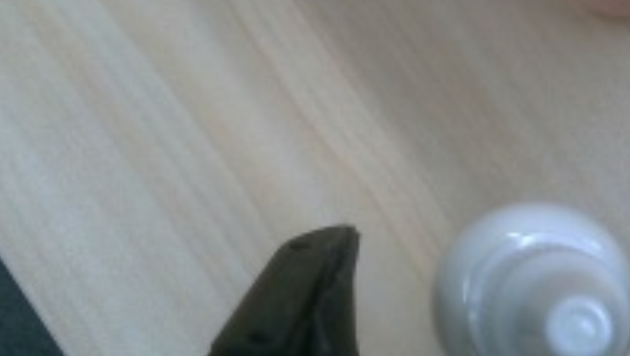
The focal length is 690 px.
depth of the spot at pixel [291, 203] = 15.4 centimetres.
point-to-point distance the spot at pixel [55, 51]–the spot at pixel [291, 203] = 6.2 centimetres.
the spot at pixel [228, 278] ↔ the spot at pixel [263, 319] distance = 7.9 centimetres.
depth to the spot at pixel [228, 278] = 15.5 centimetres.
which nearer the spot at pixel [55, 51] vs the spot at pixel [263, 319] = The spot at pixel [263, 319].
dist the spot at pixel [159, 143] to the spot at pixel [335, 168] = 3.9 centimetres.
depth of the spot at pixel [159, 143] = 16.1 centimetres.
